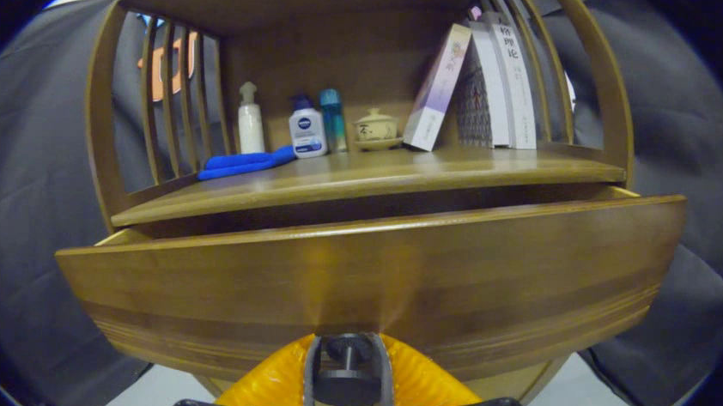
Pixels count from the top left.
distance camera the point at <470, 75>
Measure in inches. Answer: ~14.7 in
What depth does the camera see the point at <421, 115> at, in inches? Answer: ~13.8 in
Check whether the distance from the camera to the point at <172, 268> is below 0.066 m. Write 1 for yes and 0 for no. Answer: 0
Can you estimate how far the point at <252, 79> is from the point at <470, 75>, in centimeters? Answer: ~42.6 cm
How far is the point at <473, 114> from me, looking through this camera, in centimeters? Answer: ~40.6 cm
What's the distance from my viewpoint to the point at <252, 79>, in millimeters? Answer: ~498 mm
